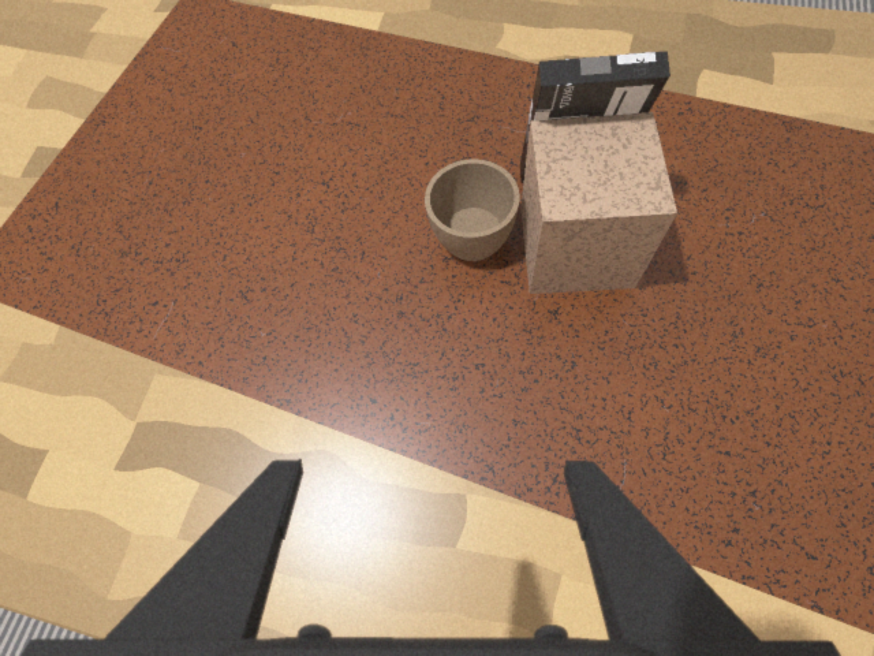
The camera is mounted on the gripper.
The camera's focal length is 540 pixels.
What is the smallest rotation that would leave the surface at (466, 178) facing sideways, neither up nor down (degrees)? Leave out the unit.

6

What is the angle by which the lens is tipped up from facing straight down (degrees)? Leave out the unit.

24

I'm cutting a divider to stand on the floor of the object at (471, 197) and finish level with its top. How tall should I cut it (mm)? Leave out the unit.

40

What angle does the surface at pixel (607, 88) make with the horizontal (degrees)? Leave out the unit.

77

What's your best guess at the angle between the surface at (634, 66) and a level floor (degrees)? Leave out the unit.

14

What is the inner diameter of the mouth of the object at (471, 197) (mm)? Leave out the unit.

55

